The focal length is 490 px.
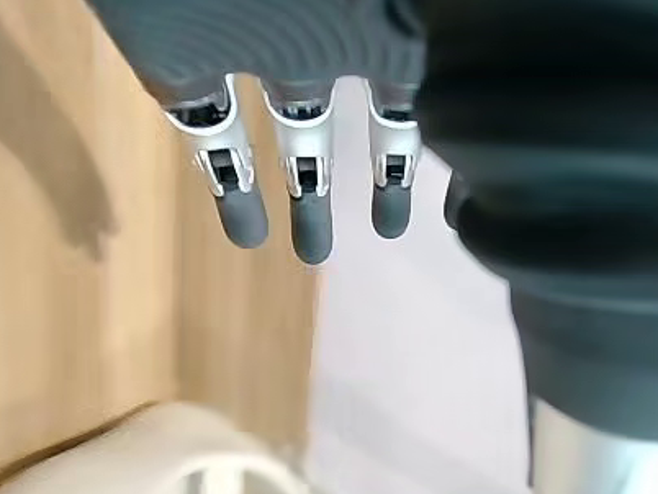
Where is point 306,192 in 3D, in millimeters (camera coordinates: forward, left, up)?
(161, 7, 17)

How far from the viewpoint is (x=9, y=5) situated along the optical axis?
0.096 metres

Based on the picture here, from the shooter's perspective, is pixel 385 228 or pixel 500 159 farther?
pixel 385 228

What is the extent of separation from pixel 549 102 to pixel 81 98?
0.345 ft

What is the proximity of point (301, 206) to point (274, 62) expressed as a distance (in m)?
0.090

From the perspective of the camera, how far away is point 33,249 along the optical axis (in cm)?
10.7

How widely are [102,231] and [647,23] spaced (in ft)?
0.413

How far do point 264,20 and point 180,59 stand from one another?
16 mm

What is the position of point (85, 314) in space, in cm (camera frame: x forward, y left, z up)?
(13.0, 6.3, -1.8)

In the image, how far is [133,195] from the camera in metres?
0.150

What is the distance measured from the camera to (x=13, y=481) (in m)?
0.104

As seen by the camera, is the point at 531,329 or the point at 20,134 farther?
the point at 20,134

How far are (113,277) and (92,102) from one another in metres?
0.046

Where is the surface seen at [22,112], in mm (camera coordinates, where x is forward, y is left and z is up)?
(101, 58, 25)

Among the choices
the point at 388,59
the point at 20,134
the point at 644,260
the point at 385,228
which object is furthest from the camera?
the point at 385,228

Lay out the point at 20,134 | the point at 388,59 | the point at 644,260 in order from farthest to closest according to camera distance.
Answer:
the point at 20,134 → the point at 388,59 → the point at 644,260

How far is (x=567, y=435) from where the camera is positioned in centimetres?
5.8

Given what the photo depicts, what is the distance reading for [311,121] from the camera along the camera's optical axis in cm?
12.0

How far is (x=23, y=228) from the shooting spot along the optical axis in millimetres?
104

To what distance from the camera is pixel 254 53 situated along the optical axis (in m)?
0.078

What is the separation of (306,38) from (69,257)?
0.081 m

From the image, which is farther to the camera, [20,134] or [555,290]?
[20,134]

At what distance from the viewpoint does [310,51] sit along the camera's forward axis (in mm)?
76
